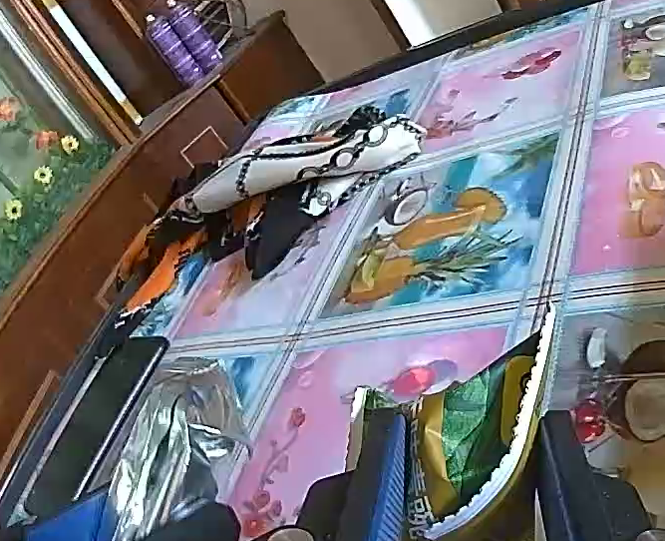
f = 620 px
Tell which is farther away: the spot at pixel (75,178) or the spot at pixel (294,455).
The spot at pixel (75,178)
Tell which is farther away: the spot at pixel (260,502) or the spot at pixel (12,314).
The spot at pixel (12,314)
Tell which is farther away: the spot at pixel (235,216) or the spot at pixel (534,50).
The spot at pixel (235,216)
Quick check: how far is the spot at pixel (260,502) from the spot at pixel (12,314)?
About 103.5 cm
